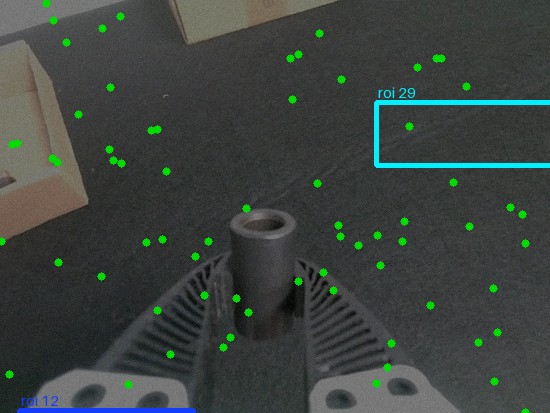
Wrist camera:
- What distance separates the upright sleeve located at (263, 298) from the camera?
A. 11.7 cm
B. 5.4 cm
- A
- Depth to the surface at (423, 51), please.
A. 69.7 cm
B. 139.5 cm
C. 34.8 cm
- C
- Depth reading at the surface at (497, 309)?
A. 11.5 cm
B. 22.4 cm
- B
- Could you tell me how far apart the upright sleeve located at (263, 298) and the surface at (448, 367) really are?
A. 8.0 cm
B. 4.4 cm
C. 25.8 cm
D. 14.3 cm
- D
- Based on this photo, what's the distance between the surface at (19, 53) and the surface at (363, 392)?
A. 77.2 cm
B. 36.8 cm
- B
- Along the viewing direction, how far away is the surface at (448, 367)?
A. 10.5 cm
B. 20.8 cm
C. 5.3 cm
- B
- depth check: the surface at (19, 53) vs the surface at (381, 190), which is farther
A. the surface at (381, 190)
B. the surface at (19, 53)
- B
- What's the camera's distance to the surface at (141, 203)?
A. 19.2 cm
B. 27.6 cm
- B
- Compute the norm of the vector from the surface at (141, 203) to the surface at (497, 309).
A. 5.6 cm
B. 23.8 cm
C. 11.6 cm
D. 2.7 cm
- B
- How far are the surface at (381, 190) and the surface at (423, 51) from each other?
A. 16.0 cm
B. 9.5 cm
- A
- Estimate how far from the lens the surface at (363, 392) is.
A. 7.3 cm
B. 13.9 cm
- A
